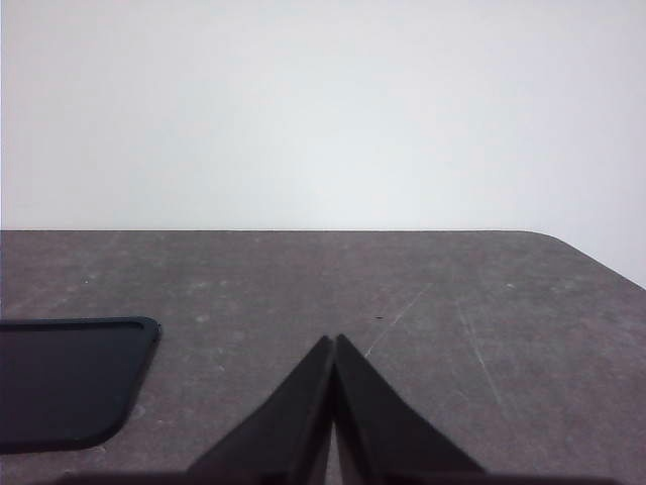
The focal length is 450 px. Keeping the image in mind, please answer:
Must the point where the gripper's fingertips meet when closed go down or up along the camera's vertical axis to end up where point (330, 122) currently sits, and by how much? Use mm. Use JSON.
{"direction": "up", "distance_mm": 210}

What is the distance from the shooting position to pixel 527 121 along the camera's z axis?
2.409ft

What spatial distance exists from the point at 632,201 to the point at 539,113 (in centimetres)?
25.3

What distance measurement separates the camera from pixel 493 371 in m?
0.415

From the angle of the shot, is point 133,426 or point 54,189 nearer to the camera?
point 133,426

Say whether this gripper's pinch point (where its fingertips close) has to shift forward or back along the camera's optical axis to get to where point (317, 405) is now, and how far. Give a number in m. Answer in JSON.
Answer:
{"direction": "back", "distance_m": 0.036}

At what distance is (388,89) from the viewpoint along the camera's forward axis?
0.687m

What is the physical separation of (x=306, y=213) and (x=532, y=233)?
1.338ft

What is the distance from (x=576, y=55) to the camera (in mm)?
703

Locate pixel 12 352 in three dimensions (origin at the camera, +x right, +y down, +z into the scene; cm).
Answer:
(-27.6, 9.6, 39.5)

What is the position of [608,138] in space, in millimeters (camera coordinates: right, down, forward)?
(460, -170, 760)

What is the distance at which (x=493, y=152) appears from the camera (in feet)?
2.447

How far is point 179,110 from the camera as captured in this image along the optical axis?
25.95 inches

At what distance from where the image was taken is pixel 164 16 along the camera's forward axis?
0.612 m

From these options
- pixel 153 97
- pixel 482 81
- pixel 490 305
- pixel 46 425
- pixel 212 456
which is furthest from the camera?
pixel 482 81

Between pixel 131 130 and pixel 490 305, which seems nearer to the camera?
pixel 490 305

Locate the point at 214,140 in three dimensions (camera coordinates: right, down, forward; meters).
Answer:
(-0.174, -0.150, 0.681)

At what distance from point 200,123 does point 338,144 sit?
0.684ft

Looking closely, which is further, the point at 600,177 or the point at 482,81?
the point at 600,177

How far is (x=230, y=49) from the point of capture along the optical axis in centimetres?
63.7

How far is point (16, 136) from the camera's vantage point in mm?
644

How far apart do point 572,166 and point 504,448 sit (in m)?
0.593

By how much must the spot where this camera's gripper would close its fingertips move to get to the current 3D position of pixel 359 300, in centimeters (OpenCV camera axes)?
(3.3, 4.0, 40.8)

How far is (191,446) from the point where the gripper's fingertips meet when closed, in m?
0.241

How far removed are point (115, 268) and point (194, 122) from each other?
0.238 meters

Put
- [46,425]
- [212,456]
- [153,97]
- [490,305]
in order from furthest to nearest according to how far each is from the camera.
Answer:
[153,97] → [490,305] → [46,425] → [212,456]

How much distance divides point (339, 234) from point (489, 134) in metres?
0.289
